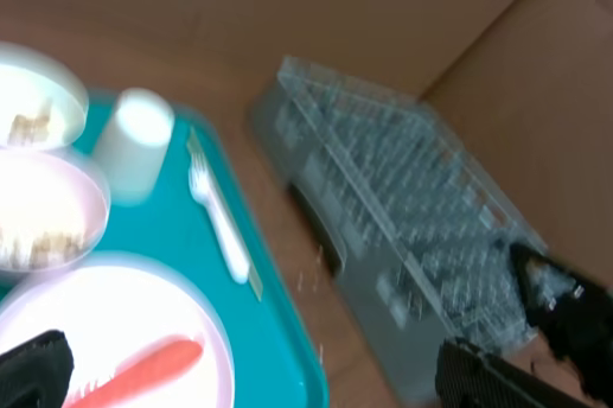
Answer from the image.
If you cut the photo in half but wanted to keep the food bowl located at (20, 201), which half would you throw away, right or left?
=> right
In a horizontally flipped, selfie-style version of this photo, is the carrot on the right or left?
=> right
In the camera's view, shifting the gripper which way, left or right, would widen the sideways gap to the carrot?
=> right
